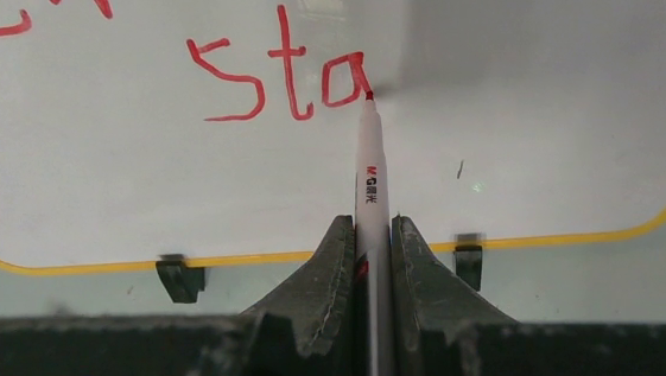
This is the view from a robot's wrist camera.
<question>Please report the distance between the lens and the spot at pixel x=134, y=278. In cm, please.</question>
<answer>30.6cm</answer>
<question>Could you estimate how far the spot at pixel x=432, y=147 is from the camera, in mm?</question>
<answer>210mm</answer>
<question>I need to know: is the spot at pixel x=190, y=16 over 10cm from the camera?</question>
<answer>yes</answer>
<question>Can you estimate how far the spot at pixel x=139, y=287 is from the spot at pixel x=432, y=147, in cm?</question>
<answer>19.4cm</answer>
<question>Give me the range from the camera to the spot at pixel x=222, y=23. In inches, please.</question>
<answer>6.9in</answer>
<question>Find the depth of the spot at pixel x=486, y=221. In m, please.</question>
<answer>0.242m</answer>
